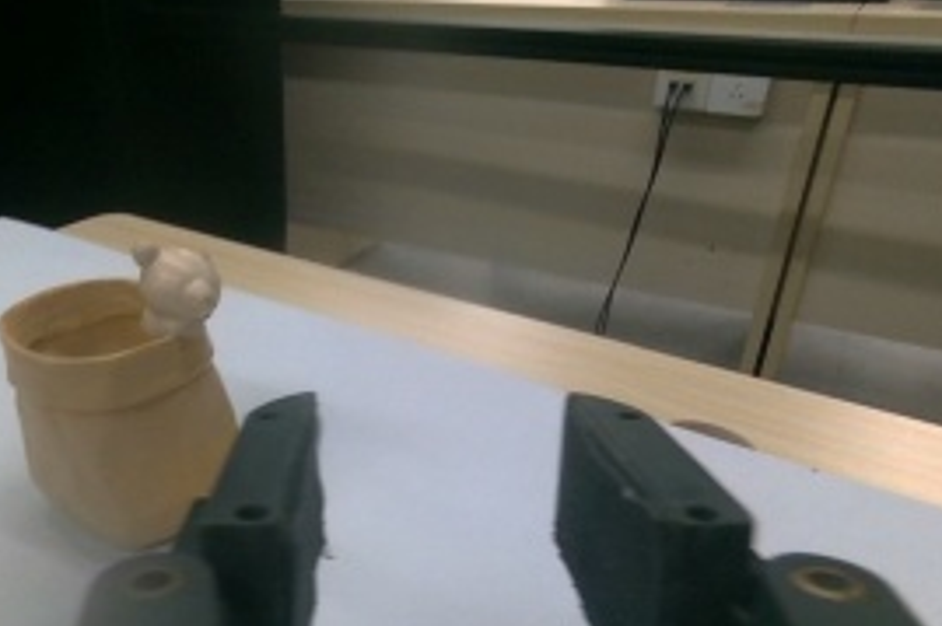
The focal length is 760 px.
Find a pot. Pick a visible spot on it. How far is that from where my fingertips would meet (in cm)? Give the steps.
Where the fingertips would meet: pixel (433, 452), depth ≈ 11.2 cm
Pot: pixel (113, 417), depth ≈ 25.3 cm
Forward = object depth - fingertip depth = 25.3 - 11.2 = 14.1 cm
Right of the fingertips ≈ -9.5 cm
Down from the fingertips ≈ -0.3 cm
Straight-line distance = √(forward² + right² + down²) = √(14.1² + (-9.5)² + (-0.3)²) = 17.0 cm
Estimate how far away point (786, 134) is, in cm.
122.4
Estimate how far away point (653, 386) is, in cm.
40.7
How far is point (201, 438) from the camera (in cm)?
27.3
